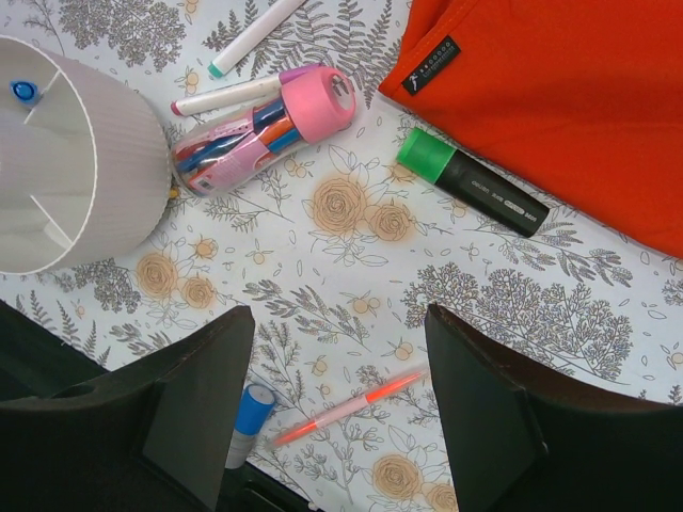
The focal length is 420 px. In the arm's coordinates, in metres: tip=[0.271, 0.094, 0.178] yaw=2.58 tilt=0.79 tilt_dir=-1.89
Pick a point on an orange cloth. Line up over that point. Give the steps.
Orange cloth: pixel (560, 90)
Where the gripper would land: (393, 262)
Offset right in the image: about 0.098 m
Offset up in the image: about 0.107 m
Image right, in the arm's axes = (cos(yaw), sin(yaw)) = (cos(2.58), sin(2.58)) = (-0.846, 0.533)
Image up, in the arm's axes = (-sin(yaw), cos(yaw)) = (-0.533, -0.846)
Move = offset right * image right + offset up * image up = 0.098 * (-0.846, 0.533) + 0.107 * (-0.533, -0.846) = (-0.140, -0.038) m
New position = tip + move = (0.271, 0.094) + (-0.140, -0.038) = (0.131, 0.056) m
Distance to move = sqrt((-0.140)^2 + (-0.038)^2) = 0.145 m
Lined up before the move (within 0.02 m)? 0.145 >= 0.02, so no
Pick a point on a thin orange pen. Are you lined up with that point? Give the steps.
Thin orange pen: pixel (390, 388)
Where the gripper would land: (393, 262)
Offset right in the image: about -0.001 m
Offset up in the image: about -0.095 m
Image right, in the arm's axes = (cos(yaw), sin(yaw)) = (cos(2.58), sin(2.58)) = (-0.846, 0.533)
Image up, in the arm's axes = (-sin(yaw), cos(yaw)) = (-0.533, -0.846)
Move = offset right * image right + offset up * image up = -0.001 * (-0.846, 0.533) + (-0.095) * (-0.533, -0.846) = (0.051, 0.080) m
New position = tip + move = (0.271, 0.094) + (0.051, 0.080) = (0.322, 0.174) m
Distance to move = sqrt(0.051^2 + 0.080^2) = 0.095 m
Lined up (within 0.02 m)? 0.095 >= 0.02, so no
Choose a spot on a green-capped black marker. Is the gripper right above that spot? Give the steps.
Green-capped black marker: pixel (434, 160)
Where the gripper would land: (393, 262)
Offset right in the image: about 0.029 m
Offset up in the image: about 0.071 m
Image right, in the arm's axes = (cos(yaw), sin(yaw)) = (cos(2.58), sin(2.58)) = (-0.846, 0.533)
Image up, in the arm's axes = (-sin(yaw), cos(yaw)) = (-0.533, -0.846)
Move = offset right * image right + offset up * image up = 0.029 * (-0.846, 0.533) + 0.071 * (-0.533, -0.846) = (-0.062, -0.045) m
New position = tip + move = (0.271, 0.094) + (-0.062, -0.045) = (0.209, 0.049) m
Distance to move = sqrt((-0.062)^2 + (-0.045)^2) = 0.077 m
Lined up (within 0.02 m)? 0.077 >= 0.02, so no
